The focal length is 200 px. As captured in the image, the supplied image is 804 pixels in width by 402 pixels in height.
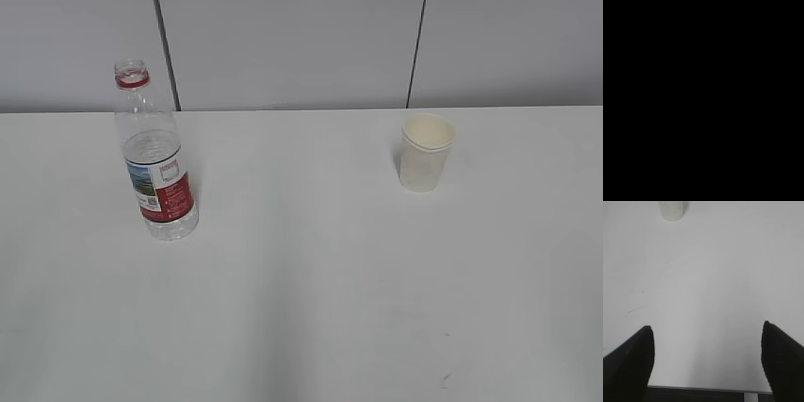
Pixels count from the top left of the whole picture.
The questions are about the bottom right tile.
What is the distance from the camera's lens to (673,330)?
35.5 cm

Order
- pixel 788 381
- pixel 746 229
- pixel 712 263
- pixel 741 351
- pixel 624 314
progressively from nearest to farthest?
pixel 788 381 < pixel 741 351 < pixel 624 314 < pixel 712 263 < pixel 746 229

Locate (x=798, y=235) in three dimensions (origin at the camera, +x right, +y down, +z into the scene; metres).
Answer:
(0.224, -0.155, 0.474)

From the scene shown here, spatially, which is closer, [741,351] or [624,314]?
[741,351]

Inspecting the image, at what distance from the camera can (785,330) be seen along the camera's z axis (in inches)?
13.76

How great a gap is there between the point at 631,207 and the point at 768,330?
555mm

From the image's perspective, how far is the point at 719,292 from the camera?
39.4cm

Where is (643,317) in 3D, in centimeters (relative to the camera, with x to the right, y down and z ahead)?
(-10.7, 2.9, 36.9)

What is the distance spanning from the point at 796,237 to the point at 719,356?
0.337 meters

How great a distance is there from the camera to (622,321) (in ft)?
1.200

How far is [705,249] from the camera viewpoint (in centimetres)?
45.8

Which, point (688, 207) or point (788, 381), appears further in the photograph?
point (688, 207)

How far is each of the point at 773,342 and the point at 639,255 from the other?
409 mm

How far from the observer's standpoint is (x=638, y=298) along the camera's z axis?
0.391 meters

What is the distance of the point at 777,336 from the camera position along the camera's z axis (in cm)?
10.0

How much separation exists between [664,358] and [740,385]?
122 millimetres

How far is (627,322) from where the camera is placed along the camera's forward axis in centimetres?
36.5
